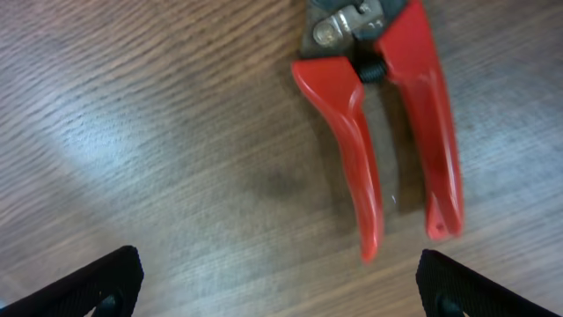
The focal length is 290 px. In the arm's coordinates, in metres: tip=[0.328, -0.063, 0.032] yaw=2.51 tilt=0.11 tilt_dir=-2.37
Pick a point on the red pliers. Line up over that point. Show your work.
Red pliers: at (385, 23)
Where the gripper would land: (277, 198)
Offset right in the image ≈ 0.038 m
Offset up in the image ≈ 0.076 m
Image right, in the arm's axes = (cos(yaw), sin(yaw)) = (cos(2.51), sin(2.51)) = (-0.807, 0.590)
Image up, in the arm's axes = (-sin(yaw), cos(yaw)) = (-0.590, -0.807)
Move = offset right × image right + offset up × image up = 0.038 × (-0.807, 0.590) + 0.076 × (-0.590, -0.807) = (-0.076, -0.039) m
Target = tip + move = (0.328, -0.063) + (-0.076, -0.039) = (0.252, -0.102) m
Length of the move = √((-0.076)² + (-0.039)²) = 0.085 m
Lined up to begin with (within 0.02 m)? 0.085 ≥ 0.02, so no
